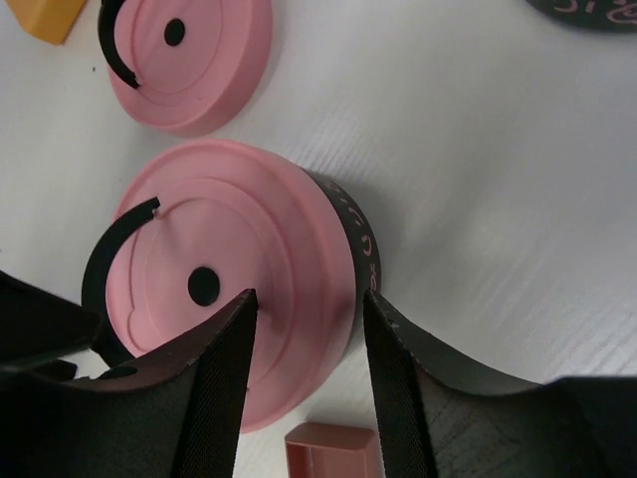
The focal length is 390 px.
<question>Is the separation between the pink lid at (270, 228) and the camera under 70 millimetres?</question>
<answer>nope</answer>
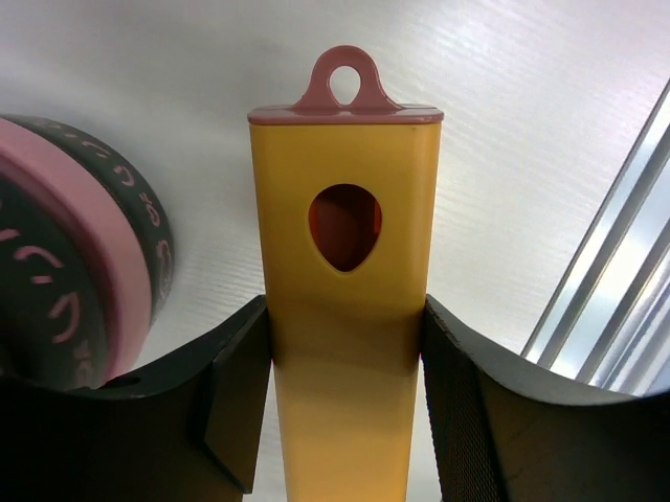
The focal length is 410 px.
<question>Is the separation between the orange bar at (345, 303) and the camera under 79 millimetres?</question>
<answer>nope</answer>
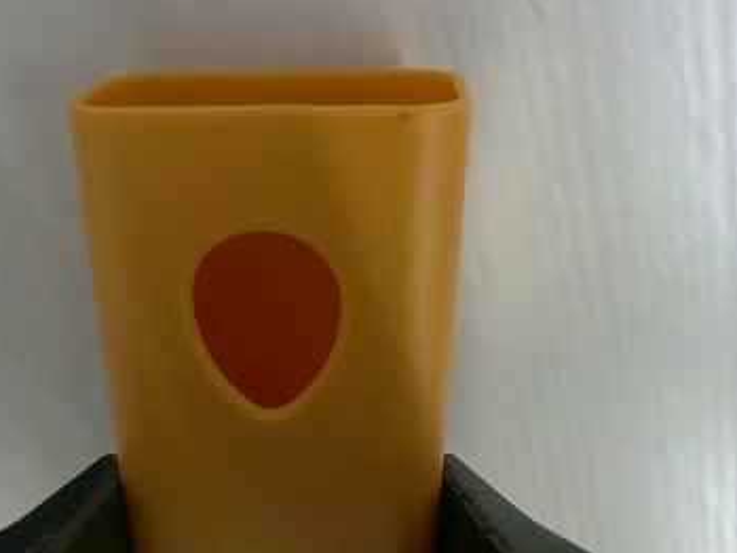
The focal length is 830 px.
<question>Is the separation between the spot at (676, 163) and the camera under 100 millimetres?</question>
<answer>nope</answer>
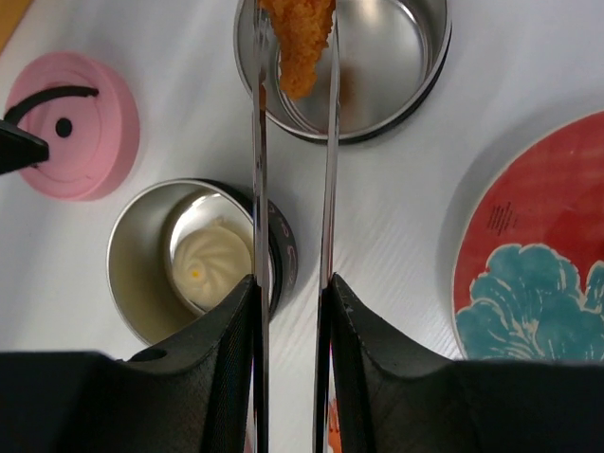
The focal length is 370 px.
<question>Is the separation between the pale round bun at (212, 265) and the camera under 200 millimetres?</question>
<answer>nope</answer>
